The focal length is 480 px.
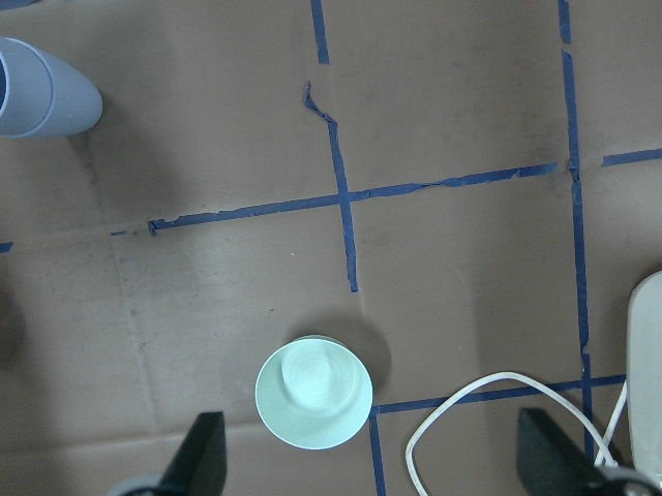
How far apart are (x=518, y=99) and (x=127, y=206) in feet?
1.354

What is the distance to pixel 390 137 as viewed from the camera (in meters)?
0.482

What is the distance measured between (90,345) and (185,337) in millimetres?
107

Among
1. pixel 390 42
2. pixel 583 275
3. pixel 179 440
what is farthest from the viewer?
pixel 179 440

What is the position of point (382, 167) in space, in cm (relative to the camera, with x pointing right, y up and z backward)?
(4.6, 7.8, -48.7)

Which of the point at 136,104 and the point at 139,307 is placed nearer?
the point at 136,104

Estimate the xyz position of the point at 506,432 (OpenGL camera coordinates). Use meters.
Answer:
(0.188, -0.209, -0.532)

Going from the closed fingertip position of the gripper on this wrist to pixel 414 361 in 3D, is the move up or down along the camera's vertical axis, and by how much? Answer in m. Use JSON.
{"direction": "down", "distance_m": 0.067}

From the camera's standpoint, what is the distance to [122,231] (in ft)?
1.652

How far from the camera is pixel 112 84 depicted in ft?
1.569

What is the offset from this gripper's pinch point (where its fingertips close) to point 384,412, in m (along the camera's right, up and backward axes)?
(0.041, -0.127, -0.371)

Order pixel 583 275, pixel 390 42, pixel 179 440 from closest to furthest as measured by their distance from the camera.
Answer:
pixel 390 42 → pixel 583 275 → pixel 179 440

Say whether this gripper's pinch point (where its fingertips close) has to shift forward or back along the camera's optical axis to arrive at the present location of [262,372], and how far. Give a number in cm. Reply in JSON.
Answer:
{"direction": "forward", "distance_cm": 33.1}

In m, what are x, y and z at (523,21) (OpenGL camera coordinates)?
(0.181, 0.217, -0.462)

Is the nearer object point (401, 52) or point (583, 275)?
point (401, 52)

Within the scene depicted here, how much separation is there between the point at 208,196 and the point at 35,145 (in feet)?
0.607

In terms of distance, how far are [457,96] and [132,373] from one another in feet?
1.494

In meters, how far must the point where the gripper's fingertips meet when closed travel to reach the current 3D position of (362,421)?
0.355

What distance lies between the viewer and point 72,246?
50.7 centimetres

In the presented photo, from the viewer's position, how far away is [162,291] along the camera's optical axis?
0.514 m

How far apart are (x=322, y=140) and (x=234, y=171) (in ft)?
0.314

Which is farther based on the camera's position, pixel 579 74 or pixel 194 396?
pixel 194 396

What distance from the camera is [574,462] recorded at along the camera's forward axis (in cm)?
11.3

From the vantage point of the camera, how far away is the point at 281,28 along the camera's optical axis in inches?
18.37

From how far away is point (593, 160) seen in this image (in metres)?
0.482

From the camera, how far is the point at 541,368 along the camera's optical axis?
0.519 m

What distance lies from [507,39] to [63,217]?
486 millimetres
